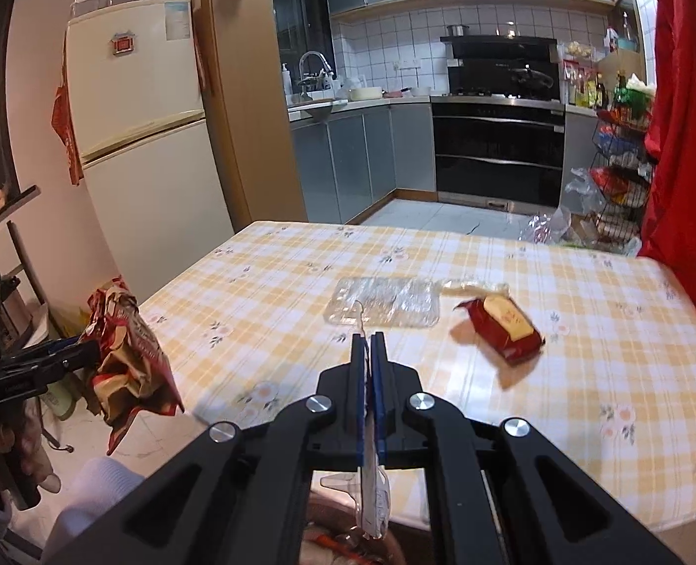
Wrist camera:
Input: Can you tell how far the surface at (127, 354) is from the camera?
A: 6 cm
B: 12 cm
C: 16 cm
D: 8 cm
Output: C
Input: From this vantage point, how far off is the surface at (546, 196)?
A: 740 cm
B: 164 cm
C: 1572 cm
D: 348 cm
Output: B
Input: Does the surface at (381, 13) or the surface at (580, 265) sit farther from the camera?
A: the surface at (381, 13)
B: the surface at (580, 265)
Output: A
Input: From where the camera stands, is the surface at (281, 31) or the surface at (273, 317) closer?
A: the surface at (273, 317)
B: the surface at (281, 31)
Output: A
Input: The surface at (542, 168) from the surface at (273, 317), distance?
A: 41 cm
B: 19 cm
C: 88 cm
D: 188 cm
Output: D
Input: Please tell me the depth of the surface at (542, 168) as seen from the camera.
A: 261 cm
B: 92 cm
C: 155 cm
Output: C
